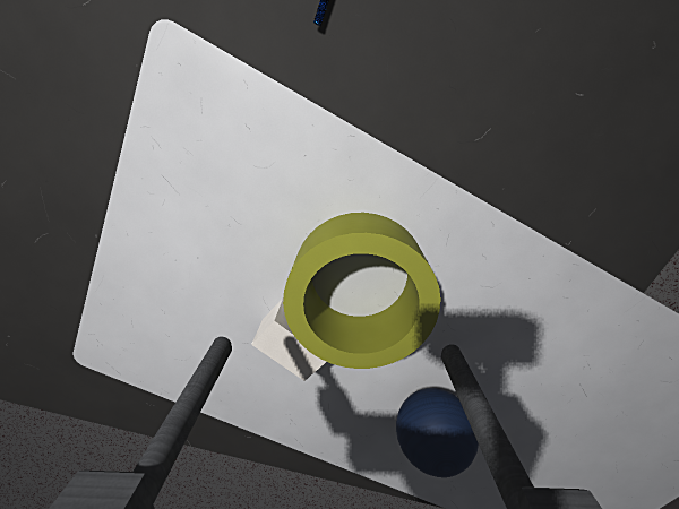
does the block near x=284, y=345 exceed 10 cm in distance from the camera yes
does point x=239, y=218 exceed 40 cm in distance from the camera no
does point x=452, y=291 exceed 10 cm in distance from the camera yes
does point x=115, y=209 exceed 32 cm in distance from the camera no
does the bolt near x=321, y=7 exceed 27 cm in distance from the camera no
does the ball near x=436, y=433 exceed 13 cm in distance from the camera yes
